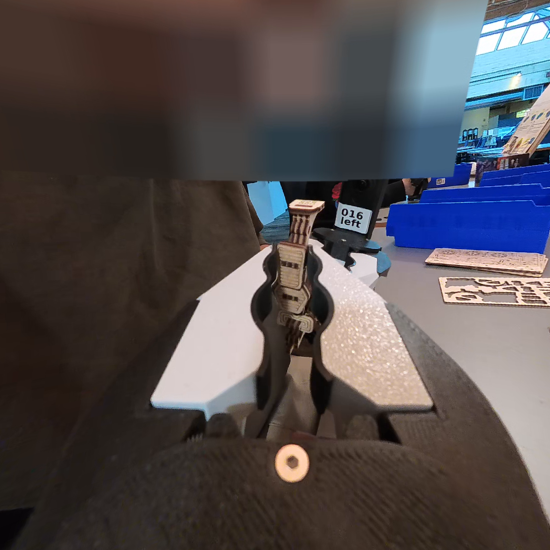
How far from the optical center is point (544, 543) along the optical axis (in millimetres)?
42

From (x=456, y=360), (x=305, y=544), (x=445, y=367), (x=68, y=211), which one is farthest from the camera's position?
(x=456, y=360)

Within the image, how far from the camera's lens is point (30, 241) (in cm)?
16.8

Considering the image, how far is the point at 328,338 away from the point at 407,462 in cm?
3.5

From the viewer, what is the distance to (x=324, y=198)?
44.33 inches

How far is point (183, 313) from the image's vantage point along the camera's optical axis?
0.299ft

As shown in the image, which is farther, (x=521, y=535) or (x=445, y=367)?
(x=445, y=367)

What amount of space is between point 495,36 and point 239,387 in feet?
23.912

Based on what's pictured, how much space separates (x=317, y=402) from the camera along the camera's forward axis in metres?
0.262

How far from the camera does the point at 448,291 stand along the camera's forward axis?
40.4 centimetres

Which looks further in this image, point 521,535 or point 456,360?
point 456,360

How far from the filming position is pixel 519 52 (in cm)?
441.4

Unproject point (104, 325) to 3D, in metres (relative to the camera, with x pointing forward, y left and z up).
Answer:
(0.197, 0.114, -0.034)

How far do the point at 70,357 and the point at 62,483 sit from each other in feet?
0.494

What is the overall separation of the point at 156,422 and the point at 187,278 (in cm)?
20.5

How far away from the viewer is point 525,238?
46.3 cm

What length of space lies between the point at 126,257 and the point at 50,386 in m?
0.094

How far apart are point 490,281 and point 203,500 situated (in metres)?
0.504

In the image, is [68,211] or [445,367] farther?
[68,211]

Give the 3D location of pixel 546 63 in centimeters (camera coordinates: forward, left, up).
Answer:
(429.1, -457.7, 354.5)

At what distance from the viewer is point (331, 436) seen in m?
0.226

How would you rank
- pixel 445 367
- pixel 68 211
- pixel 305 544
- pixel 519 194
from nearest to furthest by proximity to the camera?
pixel 305 544 < pixel 445 367 < pixel 68 211 < pixel 519 194

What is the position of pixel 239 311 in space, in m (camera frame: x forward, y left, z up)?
(0.091, 0.011, -0.012)
